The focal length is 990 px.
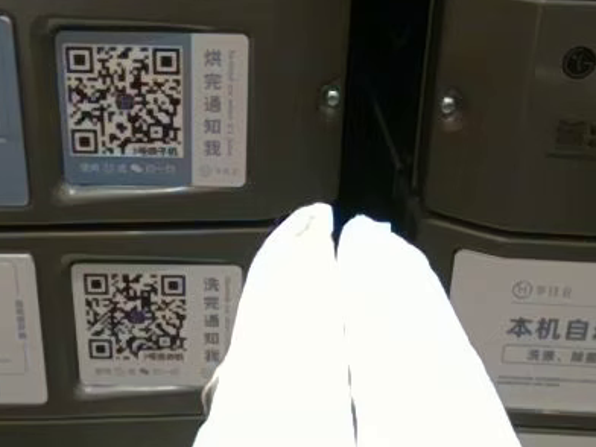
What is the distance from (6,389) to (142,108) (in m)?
0.20

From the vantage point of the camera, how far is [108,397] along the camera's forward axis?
62.2 centimetres

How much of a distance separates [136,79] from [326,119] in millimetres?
110

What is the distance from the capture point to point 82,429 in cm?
63.1

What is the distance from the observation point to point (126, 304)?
0.59 metres

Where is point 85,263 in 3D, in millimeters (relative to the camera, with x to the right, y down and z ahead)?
(-125, 24, 577)

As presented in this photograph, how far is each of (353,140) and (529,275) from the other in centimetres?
13.2

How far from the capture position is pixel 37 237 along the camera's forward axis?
1.856ft

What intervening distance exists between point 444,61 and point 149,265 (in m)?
0.20

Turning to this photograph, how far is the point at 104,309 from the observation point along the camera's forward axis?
23.34 inches

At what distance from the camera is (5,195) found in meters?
0.55

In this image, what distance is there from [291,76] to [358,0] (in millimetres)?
75

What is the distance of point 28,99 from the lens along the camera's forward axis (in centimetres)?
53.0

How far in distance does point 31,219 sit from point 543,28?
29.5cm

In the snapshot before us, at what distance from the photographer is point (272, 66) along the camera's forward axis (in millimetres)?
542

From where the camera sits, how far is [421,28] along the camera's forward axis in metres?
0.57

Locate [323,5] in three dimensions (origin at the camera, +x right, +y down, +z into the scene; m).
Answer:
(0.012, -0.115, 0.543)

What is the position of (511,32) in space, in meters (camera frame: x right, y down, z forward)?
(0.109, -0.098, 0.534)
